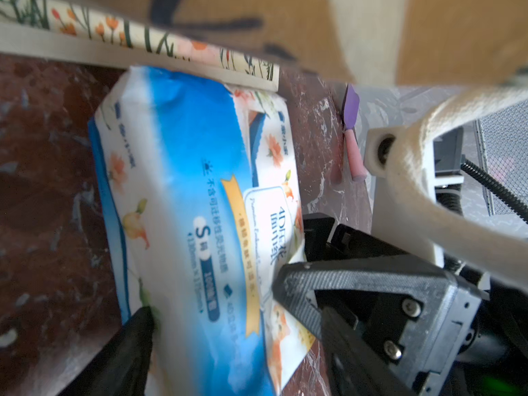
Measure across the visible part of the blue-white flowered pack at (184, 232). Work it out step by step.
Physical span ≈ 9.4 cm
Edges: (108, 242), (301, 218)
Span in pixels = √((301 - 108)² + (242 - 218)²) = 194 px
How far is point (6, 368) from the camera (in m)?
0.085
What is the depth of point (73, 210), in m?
0.107
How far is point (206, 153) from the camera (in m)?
0.082
